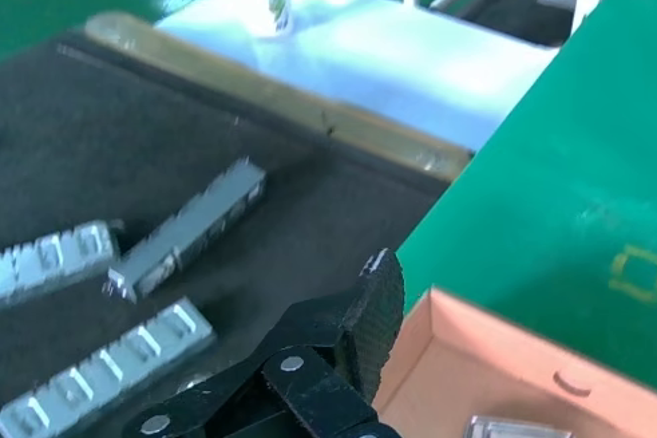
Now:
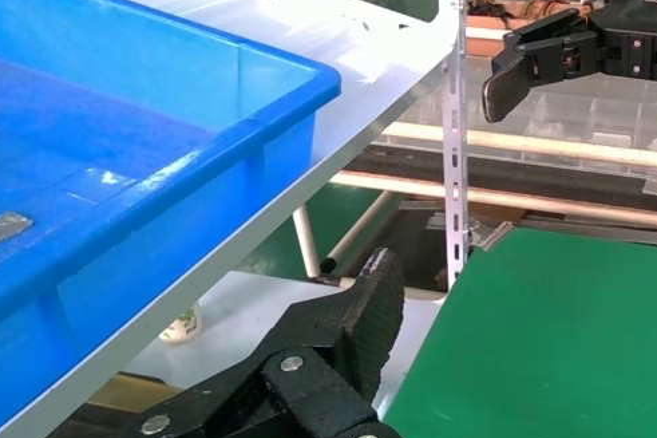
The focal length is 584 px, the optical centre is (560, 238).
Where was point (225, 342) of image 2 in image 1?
[318, 48]
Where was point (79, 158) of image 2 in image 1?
out of view
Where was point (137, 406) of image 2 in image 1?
[219, 84]
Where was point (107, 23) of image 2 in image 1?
out of view
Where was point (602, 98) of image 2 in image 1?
out of view
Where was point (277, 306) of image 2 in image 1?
[376, 22]
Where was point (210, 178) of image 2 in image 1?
out of view
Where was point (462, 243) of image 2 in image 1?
out of view
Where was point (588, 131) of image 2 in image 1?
out of view
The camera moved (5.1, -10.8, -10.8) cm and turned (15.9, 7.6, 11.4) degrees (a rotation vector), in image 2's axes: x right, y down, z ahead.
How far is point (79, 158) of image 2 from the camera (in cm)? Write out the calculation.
In image 1: out of view, so can't triangulate
Depth by eye ≈ 34.1 cm
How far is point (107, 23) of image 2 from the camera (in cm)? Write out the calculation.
In image 1: out of view, so can't triangulate
Depth by eye ≈ 36.5 cm
